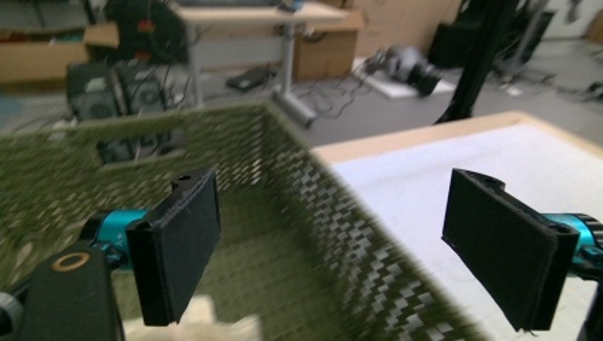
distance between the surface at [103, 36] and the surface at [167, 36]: 416 millimetres
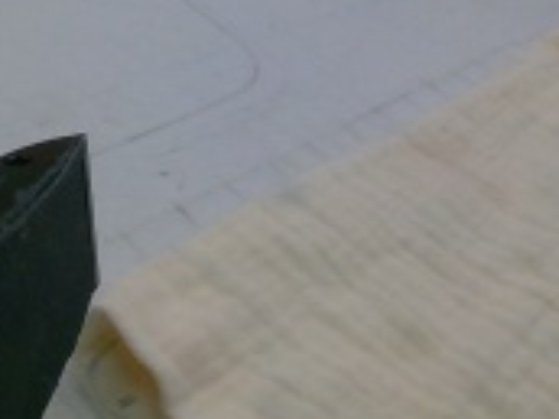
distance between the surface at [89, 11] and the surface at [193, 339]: 160 millimetres
